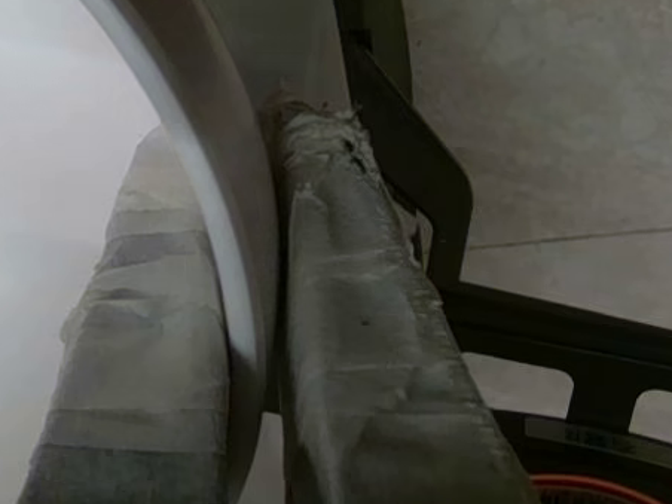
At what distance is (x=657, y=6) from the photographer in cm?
67.5

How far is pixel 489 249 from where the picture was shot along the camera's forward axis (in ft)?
2.660

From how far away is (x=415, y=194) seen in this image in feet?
1.760

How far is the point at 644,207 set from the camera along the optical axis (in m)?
0.765

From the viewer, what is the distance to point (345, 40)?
0.485 meters

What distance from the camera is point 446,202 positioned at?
1.771 ft

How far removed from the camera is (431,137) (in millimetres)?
520
